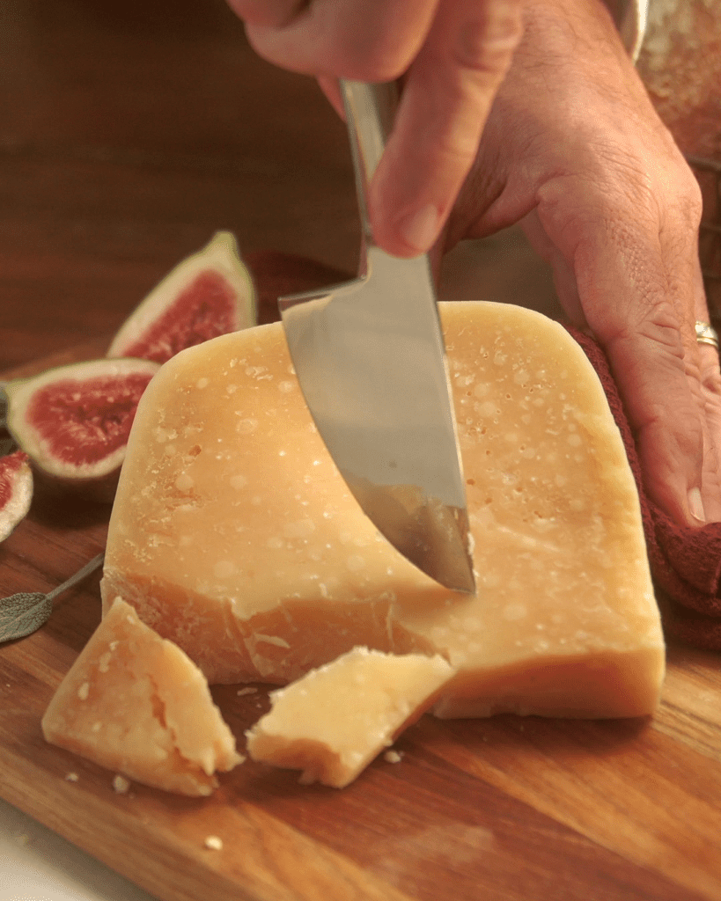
Input: Work out how far the wedge of parmesan cheese @ 327,567 is from the knife @ 386,380. Report lengths in inches. Reply in plain English.
Output: From the wedge of parmesan cheese @ 327,567 to the knife @ 386,380 it is 2.4 inches.
Input: Depth of the wedge of parmesan cheese @ 327,567 minus depth of the knife handle @ 368,134 in inches? Reply in plain English.
Output: From the viewpoint, the wedge of parmesan cheese @ 327,567 is farther than the knife handle @ 368,134 by approximately 2.3 inches.
Input: If you measured from the camera, how much farther would the spot at pixel 146,418 be than the spot at pixel 147,726 in inches? Reply in plain English.
Output: Seen from the camera, the spot at pixel 146,418 lies further off than the spot at pixel 147,726 by about 2.3 inches.
Input: Given 8 inches, is the knife nearer the camera than that?
Output: No.
Input: between the spot at pixel 322,338 and the spot at pixel 592,169 which is further from camera
Reply in plain English.
Output: As for the spot at pixel 322,338 and the spot at pixel 592,169, the farther away is the spot at pixel 592,169.
